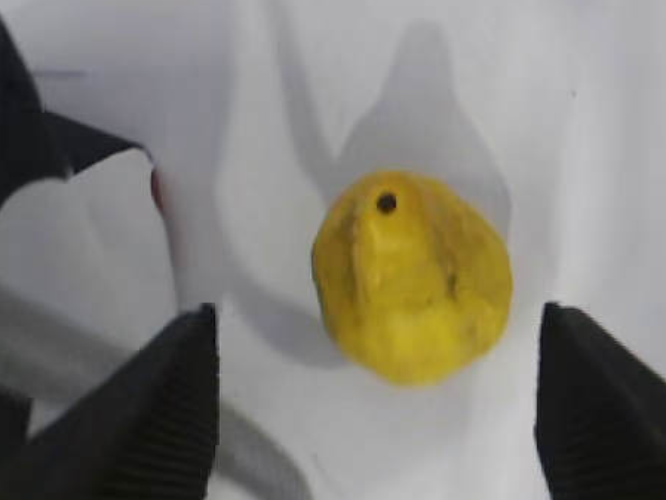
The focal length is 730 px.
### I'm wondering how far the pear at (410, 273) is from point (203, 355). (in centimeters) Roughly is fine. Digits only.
11

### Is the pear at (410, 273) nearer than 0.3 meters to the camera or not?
yes

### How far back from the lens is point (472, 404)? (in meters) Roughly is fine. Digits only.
0.28

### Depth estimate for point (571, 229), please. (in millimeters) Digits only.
274

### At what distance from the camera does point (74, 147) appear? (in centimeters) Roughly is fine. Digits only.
30

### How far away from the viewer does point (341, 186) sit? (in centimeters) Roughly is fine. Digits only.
29

